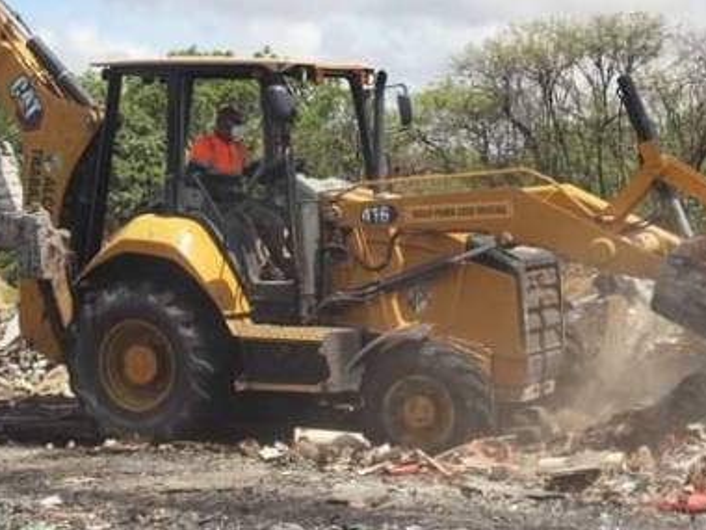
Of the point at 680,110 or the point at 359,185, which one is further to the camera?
the point at 680,110

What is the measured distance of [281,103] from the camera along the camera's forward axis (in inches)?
390

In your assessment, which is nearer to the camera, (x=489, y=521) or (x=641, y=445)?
(x=489, y=521)

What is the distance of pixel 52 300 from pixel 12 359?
5.97m

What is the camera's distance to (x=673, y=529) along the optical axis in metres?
7.15

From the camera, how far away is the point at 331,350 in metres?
9.82

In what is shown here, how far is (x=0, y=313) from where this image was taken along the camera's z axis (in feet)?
58.8

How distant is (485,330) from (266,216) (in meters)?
1.71

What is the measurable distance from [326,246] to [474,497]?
2784 millimetres

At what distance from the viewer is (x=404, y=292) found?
10.2 metres

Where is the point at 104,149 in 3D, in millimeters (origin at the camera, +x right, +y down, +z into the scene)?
(-1762, -818, 10832)

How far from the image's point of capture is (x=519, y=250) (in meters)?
10.0

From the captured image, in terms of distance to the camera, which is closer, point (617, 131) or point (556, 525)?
point (556, 525)

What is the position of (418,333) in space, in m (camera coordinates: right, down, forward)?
(0.42, 0.43, 9.66)

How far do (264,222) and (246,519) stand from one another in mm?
3101

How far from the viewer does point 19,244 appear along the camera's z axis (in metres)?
10.8

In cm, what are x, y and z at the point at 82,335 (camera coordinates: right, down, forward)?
(-188, 49, 1064)

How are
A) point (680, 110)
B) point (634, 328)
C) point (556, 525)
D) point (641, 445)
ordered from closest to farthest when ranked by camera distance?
point (556, 525) → point (641, 445) → point (634, 328) → point (680, 110)

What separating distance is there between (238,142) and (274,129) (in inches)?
22.2

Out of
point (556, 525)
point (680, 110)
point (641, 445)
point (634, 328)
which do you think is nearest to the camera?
point (556, 525)

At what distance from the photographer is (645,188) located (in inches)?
374

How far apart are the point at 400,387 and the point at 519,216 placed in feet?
4.45

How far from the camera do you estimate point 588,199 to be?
9.85 metres
